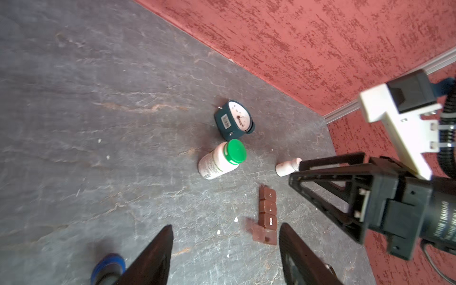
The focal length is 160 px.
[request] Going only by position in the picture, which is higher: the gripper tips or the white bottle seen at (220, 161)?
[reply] The white bottle seen at (220, 161)
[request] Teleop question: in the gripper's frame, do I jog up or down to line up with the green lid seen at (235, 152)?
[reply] down
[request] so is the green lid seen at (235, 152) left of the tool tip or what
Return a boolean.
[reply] False
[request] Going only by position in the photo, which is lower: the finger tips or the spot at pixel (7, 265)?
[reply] The spot at pixel (7, 265)
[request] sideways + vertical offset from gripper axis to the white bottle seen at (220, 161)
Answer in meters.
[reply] left by 0.006; down by 0.067
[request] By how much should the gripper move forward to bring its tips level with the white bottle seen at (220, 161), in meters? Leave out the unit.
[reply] 0.174
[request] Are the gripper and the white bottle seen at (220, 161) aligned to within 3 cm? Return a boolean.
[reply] False
